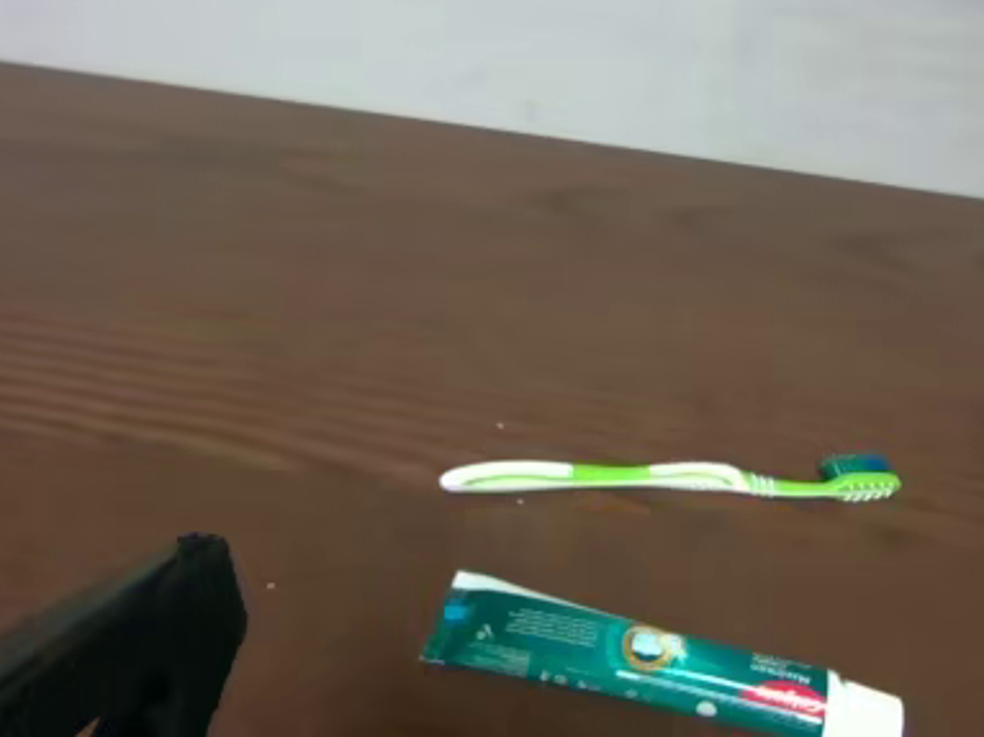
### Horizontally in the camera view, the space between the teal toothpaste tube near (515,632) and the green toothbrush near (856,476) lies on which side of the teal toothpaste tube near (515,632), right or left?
Right

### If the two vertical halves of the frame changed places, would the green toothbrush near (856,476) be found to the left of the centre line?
Yes

